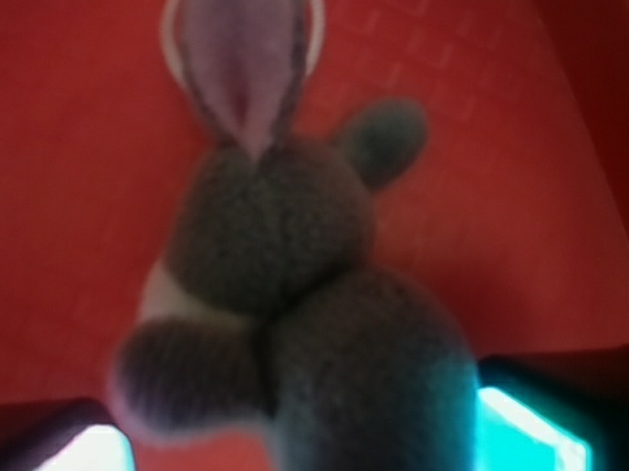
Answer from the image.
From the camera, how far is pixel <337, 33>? I'd estimate 88 mm.
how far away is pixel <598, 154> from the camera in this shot Roughly 93 mm.
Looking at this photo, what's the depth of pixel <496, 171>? 91 mm.
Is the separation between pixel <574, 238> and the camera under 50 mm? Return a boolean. false
